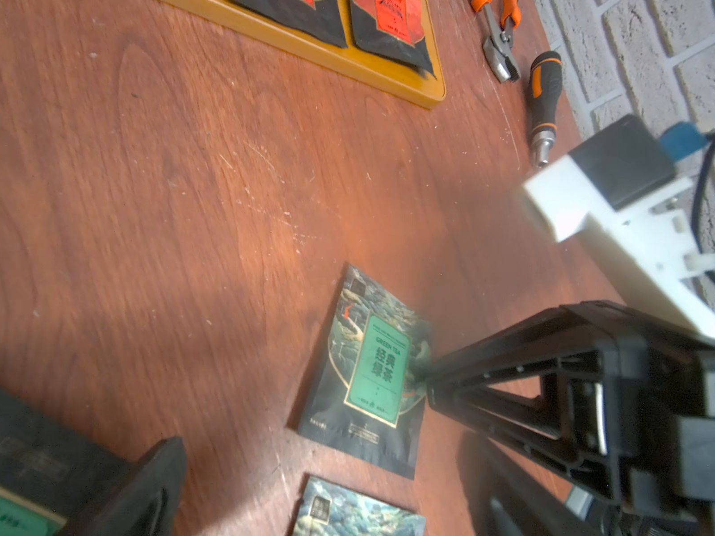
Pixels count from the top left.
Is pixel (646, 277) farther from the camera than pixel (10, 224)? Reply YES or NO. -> YES
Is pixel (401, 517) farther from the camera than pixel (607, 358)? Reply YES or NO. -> YES
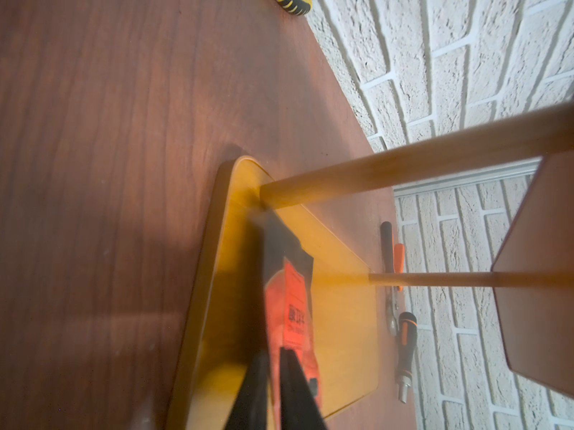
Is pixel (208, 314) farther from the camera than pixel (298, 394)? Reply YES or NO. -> YES
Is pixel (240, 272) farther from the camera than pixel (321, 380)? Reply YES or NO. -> NO
